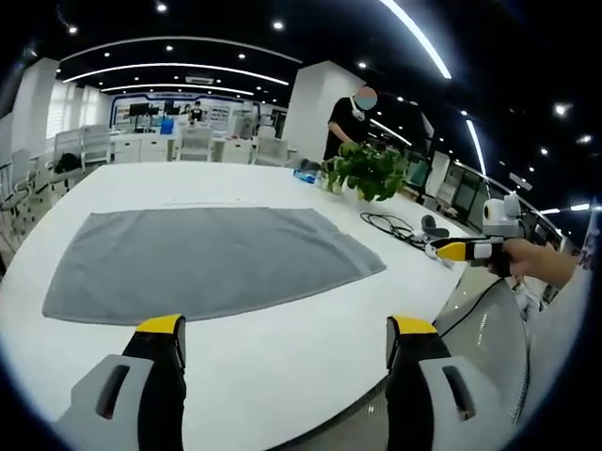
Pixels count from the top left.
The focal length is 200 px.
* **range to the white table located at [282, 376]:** 18.5 centimeters
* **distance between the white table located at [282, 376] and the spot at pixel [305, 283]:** 18.3 centimeters
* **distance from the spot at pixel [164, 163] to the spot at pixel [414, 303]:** 118.1 centimeters
